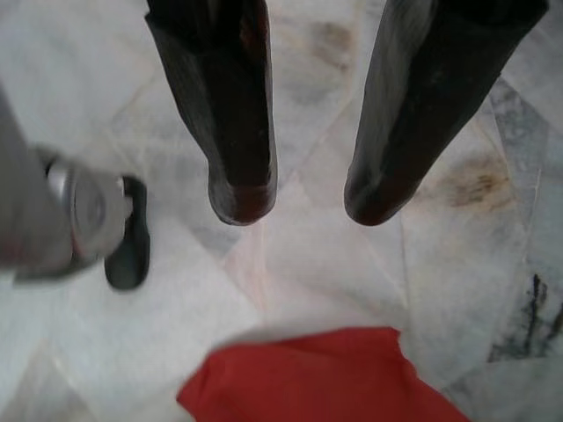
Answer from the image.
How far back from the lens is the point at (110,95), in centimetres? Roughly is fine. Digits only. 60
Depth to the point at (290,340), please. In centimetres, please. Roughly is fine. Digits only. 58
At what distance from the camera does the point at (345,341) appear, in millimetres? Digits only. 571
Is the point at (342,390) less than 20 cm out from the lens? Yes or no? no
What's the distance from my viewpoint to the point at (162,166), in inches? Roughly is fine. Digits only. 24
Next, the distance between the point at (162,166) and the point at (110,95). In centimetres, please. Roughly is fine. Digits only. 16
